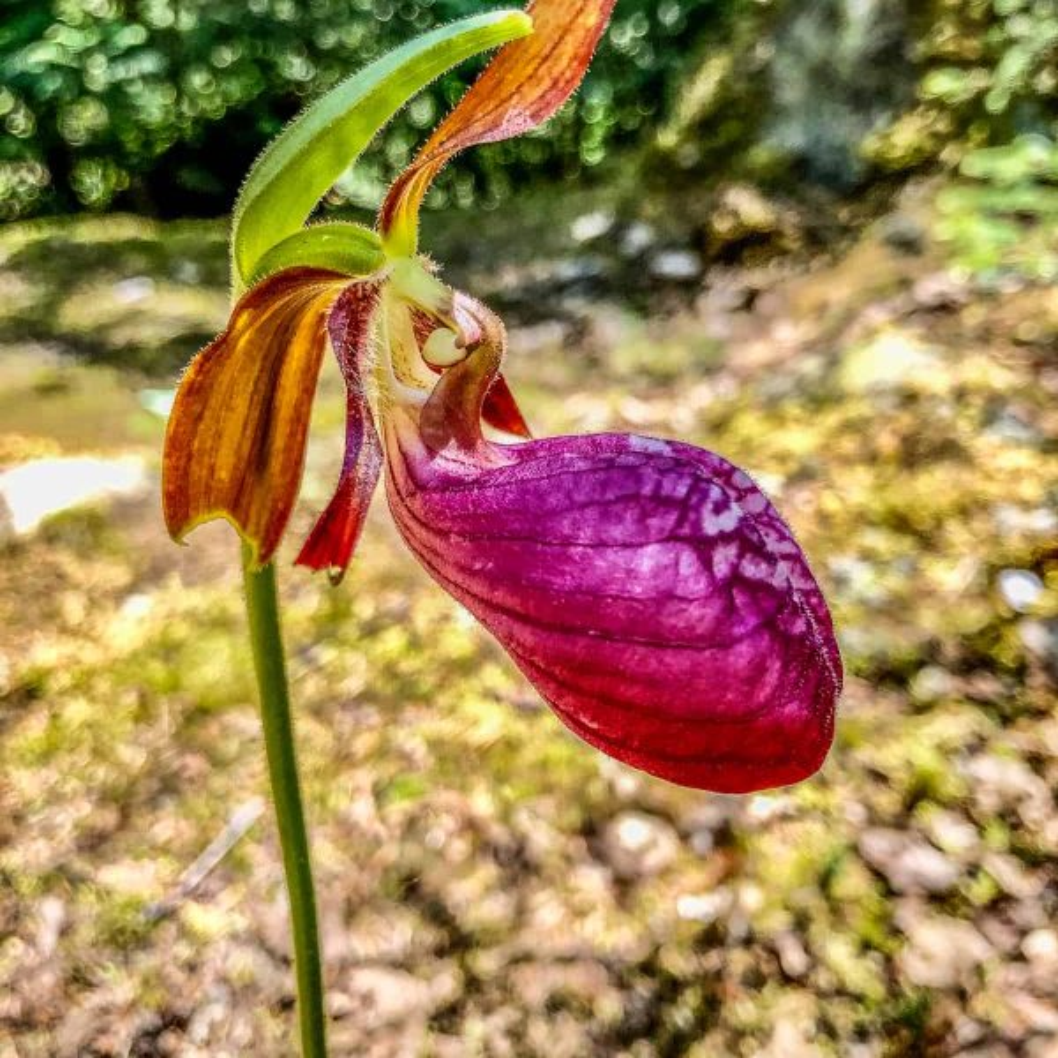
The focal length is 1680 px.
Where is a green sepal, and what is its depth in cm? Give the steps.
Position in the image: (346, 131)
Opposite edges: (233, 233), (519, 11)
Size in the image = sqrt((519 - 233)^2 + (233 - 11)^2) = 362 px
Actual size: about 3.5 cm
Distance from the camera = focal length * actual size / size in the image = 1680 * 3.5 / 362 = 16.2 cm
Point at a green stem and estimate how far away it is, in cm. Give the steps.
Position in the image: (286, 797)
Opposite edges: (244, 547), (321, 1055)
Size in the image = sqrt((321 - 244)^2 + (1055 - 547)^2) = 514 px
Actual size: about 5.7 cm
Distance from the camera = focal length * actual size / size in the image = 1680 * 5.7 / 514 = 18.6 cm
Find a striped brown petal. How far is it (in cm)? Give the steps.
Position in the image: (357, 436)
Opposite edges: (335, 581), (367, 281)
Size in the image = sqrt((367 - 335)^2 + (581 - 281)^2) = 302 px
Actual size: about 3.3 cm
Distance from the camera = focal length * actual size / size in the image = 1680 * 3.3 / 302 = 18.4 cm
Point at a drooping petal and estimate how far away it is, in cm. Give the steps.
Position in the image: (626, 591)
Opposite edges: (394, 415), (831, 739)
Size in the image = sqrt((831 - 394)^2 + (739 - 415)^2) = 544 px
Actual size: about 5.4 cm
Distance from the camera = focal length * actual size / size in the image = 1680 * 5.4 / 544 = 16.7 cm
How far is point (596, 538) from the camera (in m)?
0.17
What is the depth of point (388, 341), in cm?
18.8
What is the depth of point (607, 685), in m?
0.17
